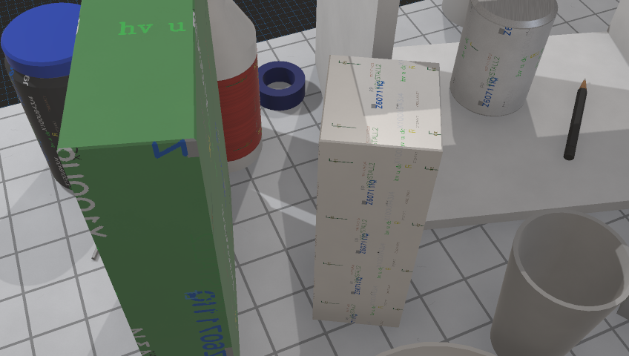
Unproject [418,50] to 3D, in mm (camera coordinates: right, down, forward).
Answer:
(108, -133, 689)

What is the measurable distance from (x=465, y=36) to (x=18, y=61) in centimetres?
36.6

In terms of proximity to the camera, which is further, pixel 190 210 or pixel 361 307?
pixel 361 307

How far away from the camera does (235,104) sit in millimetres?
535

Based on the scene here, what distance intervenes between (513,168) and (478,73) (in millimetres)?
91

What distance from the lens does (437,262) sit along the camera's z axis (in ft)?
1.765

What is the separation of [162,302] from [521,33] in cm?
37.6

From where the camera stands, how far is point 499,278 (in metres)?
0.530

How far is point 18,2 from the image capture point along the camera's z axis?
2.204m

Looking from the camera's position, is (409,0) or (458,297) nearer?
(458,297)

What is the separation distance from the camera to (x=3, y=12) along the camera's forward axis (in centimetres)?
216.6

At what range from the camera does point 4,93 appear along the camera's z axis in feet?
6.314

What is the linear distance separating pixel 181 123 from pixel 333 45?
12.73 inches

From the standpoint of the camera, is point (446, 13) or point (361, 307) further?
point (446, 13)

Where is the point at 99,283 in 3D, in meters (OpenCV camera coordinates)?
(-0.169, 0.083, 0.520)

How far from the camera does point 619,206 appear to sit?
572mm

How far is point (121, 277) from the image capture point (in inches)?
12.25

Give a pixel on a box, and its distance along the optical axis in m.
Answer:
(374,185), 0.373 m
